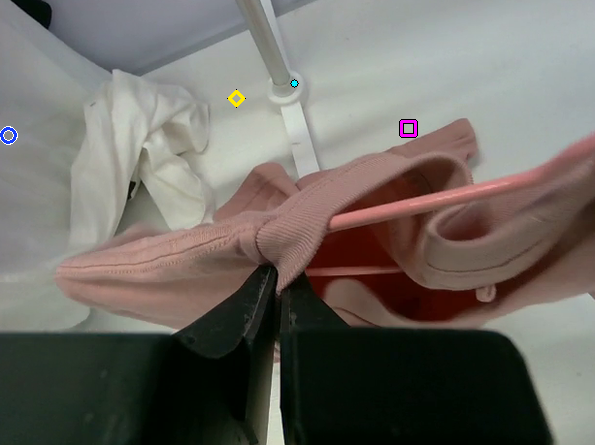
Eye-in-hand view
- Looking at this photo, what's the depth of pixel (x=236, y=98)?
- Roughly 575 millimeters
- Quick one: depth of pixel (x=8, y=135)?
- Roughly 422 millimeters
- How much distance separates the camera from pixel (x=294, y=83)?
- Roughly 524 millimeters
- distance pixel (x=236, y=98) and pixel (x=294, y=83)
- Roughly 103 millimeters
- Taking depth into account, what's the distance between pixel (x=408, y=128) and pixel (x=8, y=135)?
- Roughly 485 millimeters
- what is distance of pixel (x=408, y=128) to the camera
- Roughly 511 millimeters
